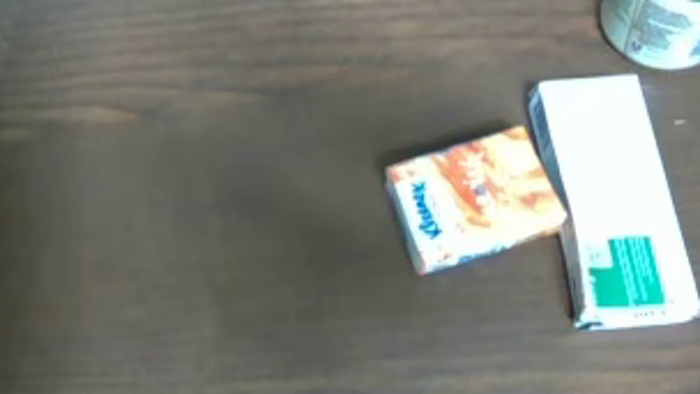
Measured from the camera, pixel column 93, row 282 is 391mm away.
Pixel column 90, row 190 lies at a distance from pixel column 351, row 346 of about 170mm.
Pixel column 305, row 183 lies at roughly 409mm from the camera.
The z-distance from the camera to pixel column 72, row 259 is 396mm.
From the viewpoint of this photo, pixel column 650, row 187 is 374mm away.
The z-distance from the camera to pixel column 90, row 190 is 411mm.
